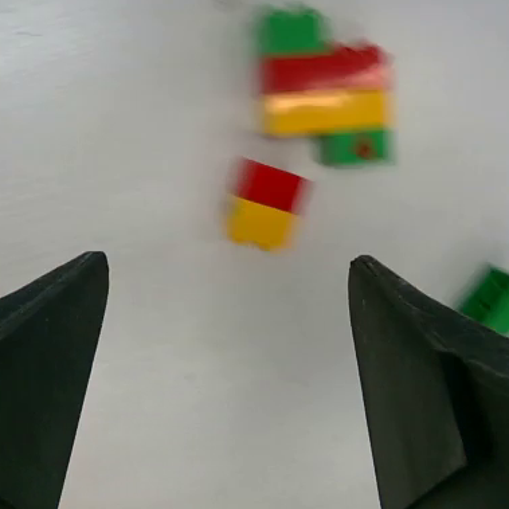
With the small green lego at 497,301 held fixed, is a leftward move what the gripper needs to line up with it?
no

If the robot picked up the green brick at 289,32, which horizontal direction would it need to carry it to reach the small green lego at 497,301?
right

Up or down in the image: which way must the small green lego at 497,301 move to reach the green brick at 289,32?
up

